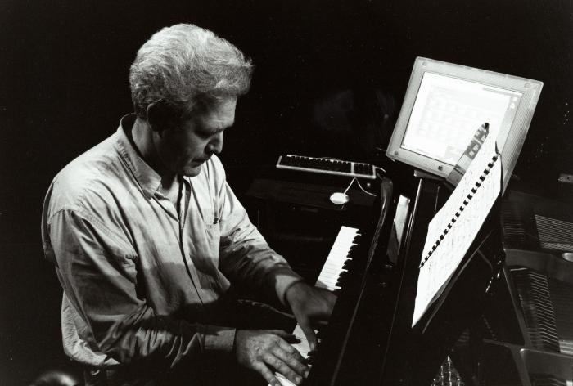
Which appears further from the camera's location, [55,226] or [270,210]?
[270,210]

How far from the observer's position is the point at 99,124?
129cm

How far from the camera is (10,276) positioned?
125cm

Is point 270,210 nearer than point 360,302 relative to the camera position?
No

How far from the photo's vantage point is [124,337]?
1.24m

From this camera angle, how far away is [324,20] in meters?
2.22

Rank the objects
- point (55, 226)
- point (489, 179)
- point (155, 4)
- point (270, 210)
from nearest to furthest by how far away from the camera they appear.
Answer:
point (489, 179), point (55, 226), point (155, 4), point (270, 210)

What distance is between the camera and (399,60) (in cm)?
235

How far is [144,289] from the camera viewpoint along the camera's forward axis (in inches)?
51.2

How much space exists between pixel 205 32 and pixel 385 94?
1.41 m

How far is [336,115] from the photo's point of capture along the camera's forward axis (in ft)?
7.95

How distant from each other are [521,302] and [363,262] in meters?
0.50

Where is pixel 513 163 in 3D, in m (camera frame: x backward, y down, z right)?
(-1.81, -0.13, 0.98)

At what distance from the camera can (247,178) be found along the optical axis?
2.00 m

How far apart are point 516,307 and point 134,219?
3.83 feet

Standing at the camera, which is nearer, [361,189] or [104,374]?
[104,374]

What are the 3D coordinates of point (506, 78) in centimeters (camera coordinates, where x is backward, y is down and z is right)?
(-182, -50, 95)

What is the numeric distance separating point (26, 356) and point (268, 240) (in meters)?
0.94

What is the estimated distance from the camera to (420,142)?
83.5 inches

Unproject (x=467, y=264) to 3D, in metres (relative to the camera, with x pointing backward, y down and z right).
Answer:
(-0.90, 0.15, 0.39)

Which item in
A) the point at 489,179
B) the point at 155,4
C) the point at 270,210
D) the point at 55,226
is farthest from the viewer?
the point at 270,210

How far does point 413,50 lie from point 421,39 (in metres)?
0.06

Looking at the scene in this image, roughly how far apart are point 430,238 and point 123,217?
37.3 inches
